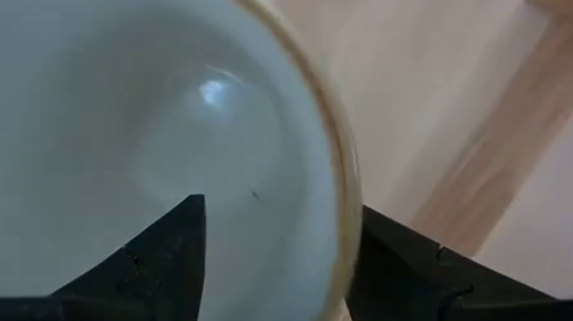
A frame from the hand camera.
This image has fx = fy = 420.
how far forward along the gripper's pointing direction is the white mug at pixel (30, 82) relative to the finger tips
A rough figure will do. 1 centimeter
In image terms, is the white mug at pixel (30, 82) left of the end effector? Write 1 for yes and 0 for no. 1
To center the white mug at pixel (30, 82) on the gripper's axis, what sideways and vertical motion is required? left: 0.063 m; up: 0.032 m
